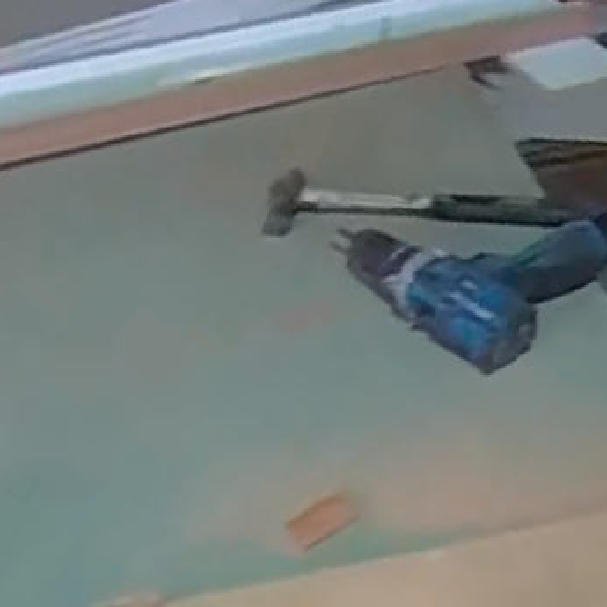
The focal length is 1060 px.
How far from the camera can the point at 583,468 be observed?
782mm

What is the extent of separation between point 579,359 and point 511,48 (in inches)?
24.08

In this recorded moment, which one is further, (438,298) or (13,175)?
(13,175)

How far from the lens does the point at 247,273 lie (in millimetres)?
1020

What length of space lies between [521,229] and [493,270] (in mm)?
150

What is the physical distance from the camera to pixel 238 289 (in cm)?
102.1

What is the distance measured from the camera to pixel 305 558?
71.3cm

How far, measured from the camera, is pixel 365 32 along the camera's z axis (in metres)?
1.39

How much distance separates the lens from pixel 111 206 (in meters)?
1.05

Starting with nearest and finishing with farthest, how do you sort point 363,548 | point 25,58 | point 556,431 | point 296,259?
point 363,548, point 556,431, point 296,259, point 25,58

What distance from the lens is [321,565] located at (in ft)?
2.33

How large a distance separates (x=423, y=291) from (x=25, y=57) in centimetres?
74.6

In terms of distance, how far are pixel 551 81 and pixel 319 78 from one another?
29.0 centimetres

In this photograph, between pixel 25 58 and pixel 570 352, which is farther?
pixel 25 58

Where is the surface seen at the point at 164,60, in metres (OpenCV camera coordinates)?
(-0.178, -0.312, 1.384)

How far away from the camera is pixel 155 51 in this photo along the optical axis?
1.39 m

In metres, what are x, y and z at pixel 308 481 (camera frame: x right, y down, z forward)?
(0.004, 0.126, 0.750)

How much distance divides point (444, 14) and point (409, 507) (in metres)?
0.79

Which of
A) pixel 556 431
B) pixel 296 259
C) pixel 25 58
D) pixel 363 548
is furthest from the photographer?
pixel 25 58

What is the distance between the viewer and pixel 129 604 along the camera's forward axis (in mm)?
698

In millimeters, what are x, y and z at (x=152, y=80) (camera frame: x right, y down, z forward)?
(-187, -277, 1337)

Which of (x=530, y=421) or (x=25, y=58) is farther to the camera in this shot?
(x=25, y=58)

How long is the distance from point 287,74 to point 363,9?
0.18 meters
